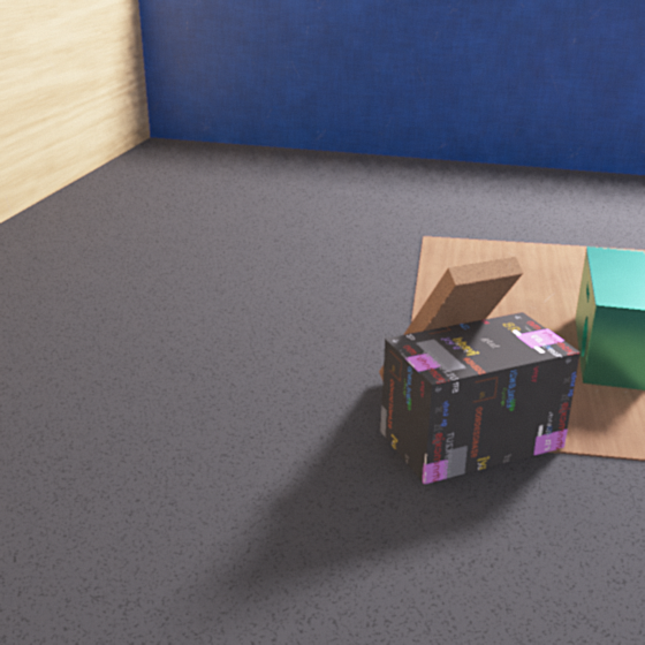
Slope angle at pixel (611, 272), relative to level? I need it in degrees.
0
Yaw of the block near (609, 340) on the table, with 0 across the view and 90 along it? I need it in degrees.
78
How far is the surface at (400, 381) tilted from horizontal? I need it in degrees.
90
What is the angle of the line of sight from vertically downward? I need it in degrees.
63
